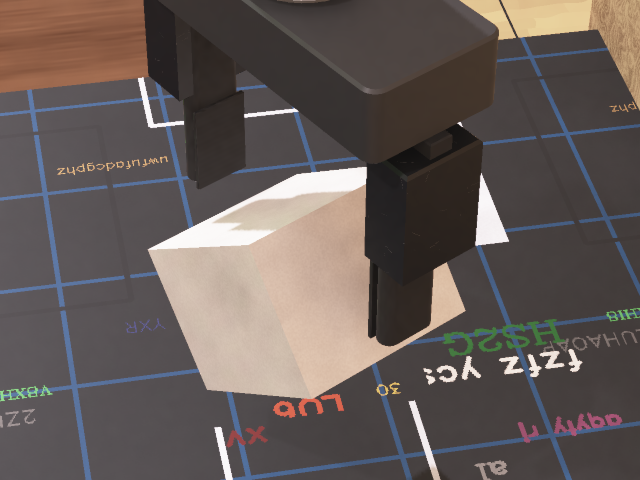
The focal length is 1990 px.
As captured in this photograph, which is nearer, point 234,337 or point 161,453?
point 234,337

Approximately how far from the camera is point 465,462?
2.434 feet

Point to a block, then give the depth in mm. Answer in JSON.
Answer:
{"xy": [283, 289], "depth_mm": 648}

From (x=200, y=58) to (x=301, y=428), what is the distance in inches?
6.23

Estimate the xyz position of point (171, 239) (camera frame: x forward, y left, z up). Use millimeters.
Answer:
(708, 53, 0)

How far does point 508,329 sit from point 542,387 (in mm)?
34

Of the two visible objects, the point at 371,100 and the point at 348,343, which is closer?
the point at 371,100

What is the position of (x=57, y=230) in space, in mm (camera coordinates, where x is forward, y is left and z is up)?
(835, 110, 4)

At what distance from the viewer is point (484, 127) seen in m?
0.891

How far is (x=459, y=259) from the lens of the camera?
0.826 meters

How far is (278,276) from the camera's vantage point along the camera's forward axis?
2.123ft

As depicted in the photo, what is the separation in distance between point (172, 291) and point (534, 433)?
0.499 feet

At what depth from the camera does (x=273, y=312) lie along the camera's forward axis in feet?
2.126

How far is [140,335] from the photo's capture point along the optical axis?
0.789 meters

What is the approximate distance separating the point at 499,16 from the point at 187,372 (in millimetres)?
1772

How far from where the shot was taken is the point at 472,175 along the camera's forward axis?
0.604 metres

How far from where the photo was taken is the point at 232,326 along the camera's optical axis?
0.678m

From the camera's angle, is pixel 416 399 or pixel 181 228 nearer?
pixel 416 399
